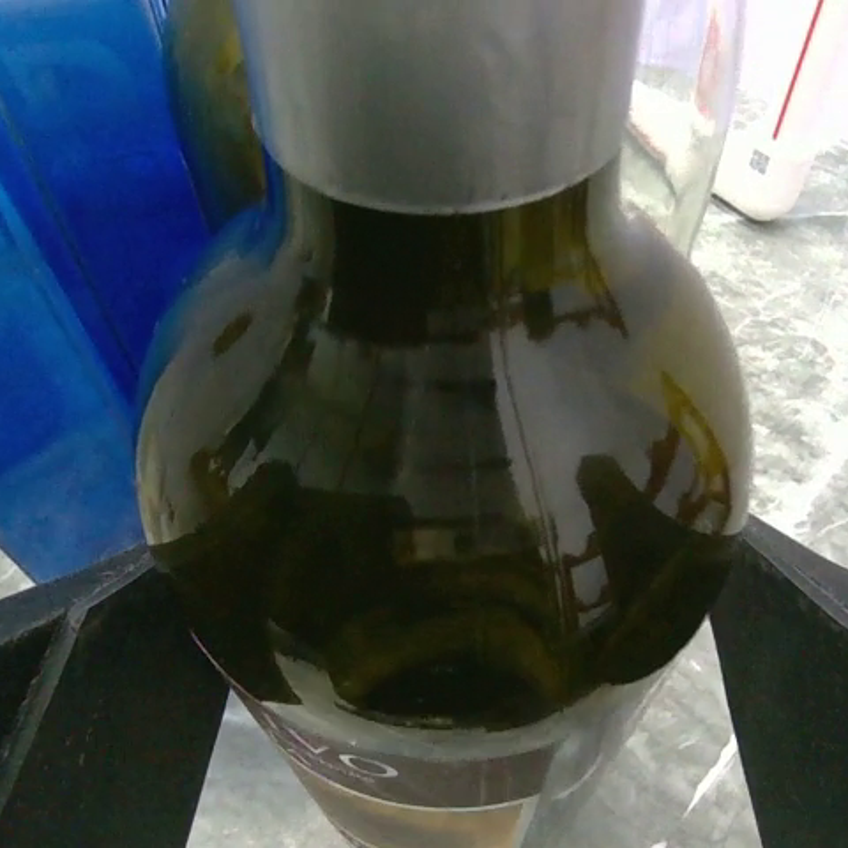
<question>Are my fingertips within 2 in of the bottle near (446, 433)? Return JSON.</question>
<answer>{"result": false}</answer>
